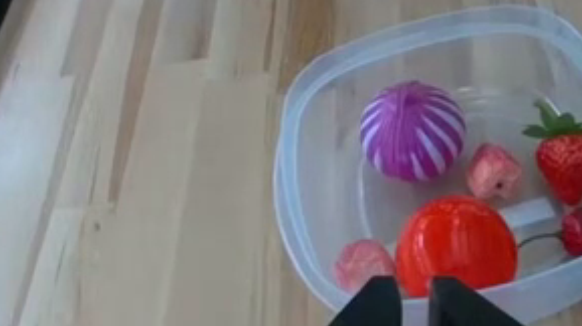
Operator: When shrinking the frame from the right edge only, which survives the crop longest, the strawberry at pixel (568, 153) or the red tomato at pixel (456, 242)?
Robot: The red tomato.
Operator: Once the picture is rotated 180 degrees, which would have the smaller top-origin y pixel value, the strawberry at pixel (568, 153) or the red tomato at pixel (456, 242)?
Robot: The red tomato.
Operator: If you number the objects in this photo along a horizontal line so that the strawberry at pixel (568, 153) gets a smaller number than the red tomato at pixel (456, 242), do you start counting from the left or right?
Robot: Right.
